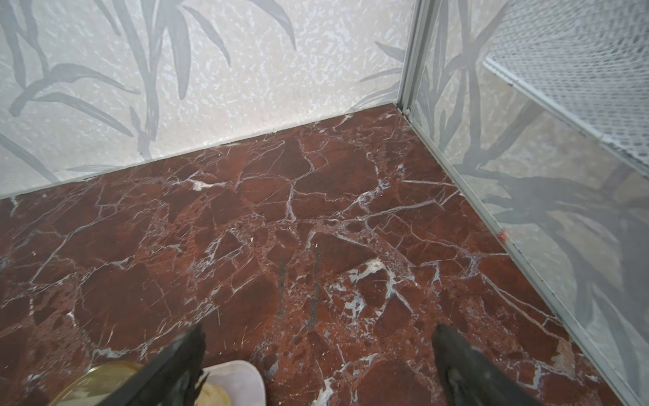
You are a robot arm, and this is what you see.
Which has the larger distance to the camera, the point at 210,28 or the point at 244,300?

the point at 210,28

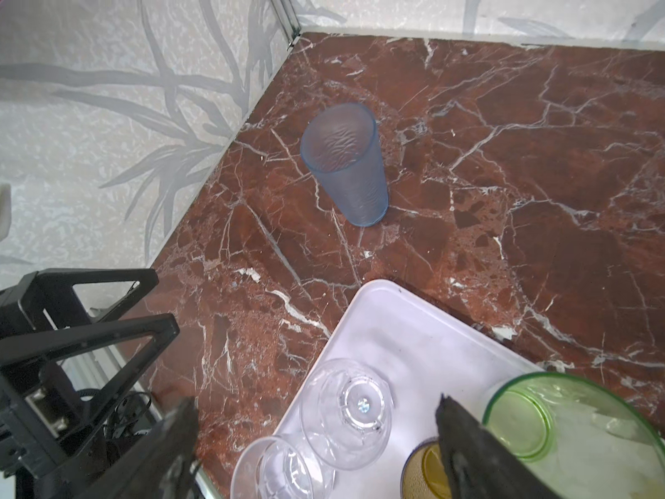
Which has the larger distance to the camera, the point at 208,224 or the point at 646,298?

the point at 208,224

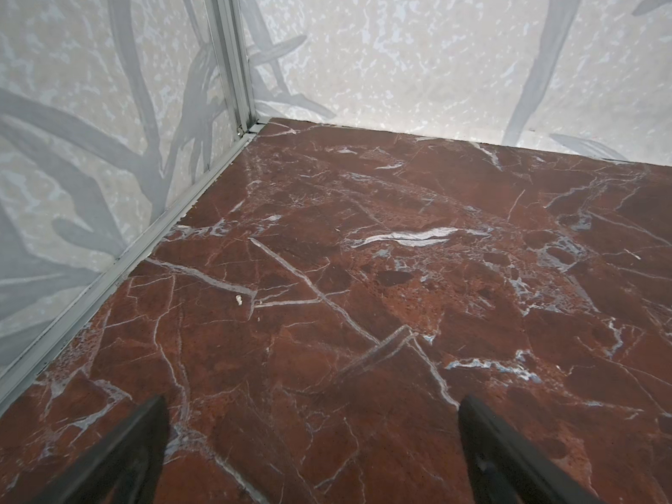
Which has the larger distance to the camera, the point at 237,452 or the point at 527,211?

the point at 527,211

